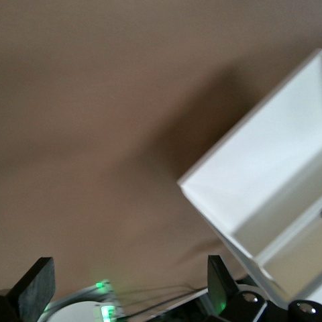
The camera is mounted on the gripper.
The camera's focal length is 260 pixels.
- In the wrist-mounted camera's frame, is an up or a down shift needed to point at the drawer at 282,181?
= up
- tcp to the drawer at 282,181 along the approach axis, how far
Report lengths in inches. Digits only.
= 10.2
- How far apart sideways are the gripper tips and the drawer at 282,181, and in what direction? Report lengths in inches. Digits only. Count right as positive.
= 8.9
